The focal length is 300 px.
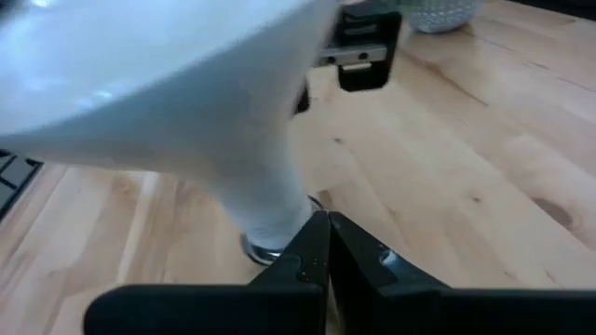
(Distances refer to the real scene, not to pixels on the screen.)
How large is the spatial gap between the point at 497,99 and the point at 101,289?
38.3 cm

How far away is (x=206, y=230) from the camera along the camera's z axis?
0.257m

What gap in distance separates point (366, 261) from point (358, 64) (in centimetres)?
16.8

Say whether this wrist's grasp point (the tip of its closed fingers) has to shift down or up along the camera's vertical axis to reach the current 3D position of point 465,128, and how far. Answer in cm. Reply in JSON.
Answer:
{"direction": "up", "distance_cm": 5.4}

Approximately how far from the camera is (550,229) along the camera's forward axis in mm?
182

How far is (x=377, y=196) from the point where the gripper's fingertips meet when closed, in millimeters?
136

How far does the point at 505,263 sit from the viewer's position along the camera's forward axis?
0.572 ft

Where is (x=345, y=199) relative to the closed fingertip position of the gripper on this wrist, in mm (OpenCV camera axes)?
(26, 6, 132)

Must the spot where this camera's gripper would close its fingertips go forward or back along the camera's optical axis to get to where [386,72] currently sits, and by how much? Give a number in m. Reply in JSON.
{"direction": "forward", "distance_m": 0.091}

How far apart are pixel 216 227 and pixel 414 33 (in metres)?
0.384

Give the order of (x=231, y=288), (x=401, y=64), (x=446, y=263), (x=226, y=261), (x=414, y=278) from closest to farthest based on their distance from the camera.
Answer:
(x=231, y=288) → (x=414, y=278) → (x=446, y=263) → (x=226, y=261) → (x=401, y=64)

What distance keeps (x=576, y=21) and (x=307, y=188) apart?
36.9 centimetres

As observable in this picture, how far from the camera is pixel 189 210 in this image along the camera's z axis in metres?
0.281

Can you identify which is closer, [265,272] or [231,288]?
[231,288]

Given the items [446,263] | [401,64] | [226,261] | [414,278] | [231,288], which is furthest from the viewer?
[401,64]

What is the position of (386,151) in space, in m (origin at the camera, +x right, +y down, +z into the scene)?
(0.078, -0.016, 0.270)

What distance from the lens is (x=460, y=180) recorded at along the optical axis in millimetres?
226

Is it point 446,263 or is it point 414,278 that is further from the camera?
point 446,263

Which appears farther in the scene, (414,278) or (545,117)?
(545,117)

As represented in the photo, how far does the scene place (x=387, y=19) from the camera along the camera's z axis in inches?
6.80

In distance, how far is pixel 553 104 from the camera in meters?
0.258

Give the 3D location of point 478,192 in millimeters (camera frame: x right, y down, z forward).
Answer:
(127, 16, 214)

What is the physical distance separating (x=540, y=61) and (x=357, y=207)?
256 mm

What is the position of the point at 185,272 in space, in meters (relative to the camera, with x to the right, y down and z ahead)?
(-0.087, 0.079, 0.230)

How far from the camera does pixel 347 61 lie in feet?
0.620

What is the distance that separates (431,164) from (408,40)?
0.254 metres

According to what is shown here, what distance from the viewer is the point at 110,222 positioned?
0.299 m
